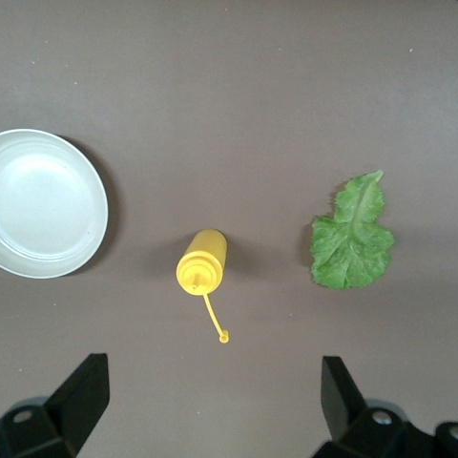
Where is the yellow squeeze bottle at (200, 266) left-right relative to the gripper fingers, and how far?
2.9 cm to the left, roughly.
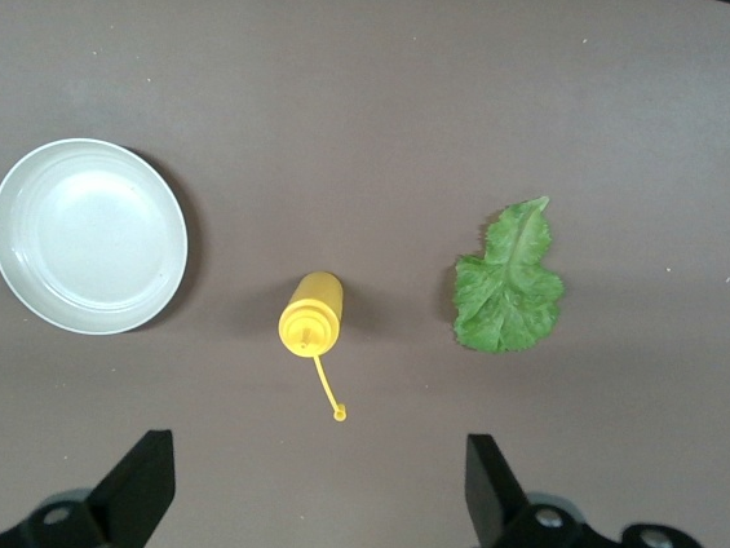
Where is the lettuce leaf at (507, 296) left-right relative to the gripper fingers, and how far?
17.0 cm to the right, roughly.
